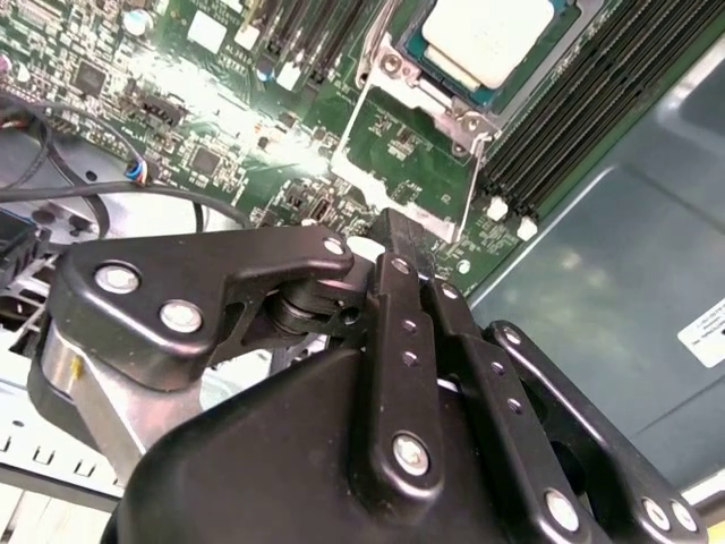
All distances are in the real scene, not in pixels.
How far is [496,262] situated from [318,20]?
0.154 metres

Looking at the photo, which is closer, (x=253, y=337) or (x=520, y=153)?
(x=253, y=337)

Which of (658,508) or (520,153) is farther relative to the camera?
(520,153)

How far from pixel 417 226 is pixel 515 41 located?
93 mm

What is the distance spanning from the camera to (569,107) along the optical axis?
20.7 cm

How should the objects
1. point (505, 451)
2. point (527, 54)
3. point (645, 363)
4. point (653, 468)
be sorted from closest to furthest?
point (505, 451)
point (653, 468)
point (645, 363)
point (527, 54)

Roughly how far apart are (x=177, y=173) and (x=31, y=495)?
35.7 centimetres

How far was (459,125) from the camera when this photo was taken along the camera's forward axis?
0.203m

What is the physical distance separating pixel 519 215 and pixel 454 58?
81 mm

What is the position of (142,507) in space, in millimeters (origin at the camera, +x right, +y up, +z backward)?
(-23, -25, -48)

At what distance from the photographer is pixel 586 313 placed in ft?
0.621

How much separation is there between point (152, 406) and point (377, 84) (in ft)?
0.541

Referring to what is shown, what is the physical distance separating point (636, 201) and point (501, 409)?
0.518ft

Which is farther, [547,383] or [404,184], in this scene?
[404,184]

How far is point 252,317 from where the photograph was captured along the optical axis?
102 millimetres

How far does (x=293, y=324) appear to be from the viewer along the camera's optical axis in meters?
0.110

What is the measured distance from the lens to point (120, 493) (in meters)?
0.226

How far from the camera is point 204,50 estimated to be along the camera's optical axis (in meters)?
0.192

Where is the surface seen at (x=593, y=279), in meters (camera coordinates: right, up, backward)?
(0.101, -0.004, -0.195)

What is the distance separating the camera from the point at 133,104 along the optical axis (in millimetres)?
203

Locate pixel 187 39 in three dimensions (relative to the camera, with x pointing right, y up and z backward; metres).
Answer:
(-0.074, 0.098, -0.190)

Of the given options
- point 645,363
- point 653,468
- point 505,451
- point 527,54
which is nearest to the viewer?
point 505,451

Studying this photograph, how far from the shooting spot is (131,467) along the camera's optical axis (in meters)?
0.063
